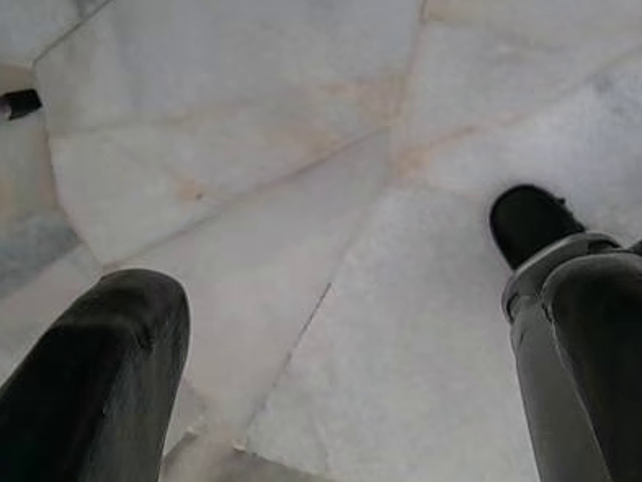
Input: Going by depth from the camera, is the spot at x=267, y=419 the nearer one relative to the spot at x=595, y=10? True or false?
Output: False
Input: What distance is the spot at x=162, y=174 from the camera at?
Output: 67.0 centimetres
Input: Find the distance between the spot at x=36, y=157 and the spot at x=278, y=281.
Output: 29.2 centimetres
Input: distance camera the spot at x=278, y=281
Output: 65.6 centimetres
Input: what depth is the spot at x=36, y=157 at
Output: 70.5 centimetres
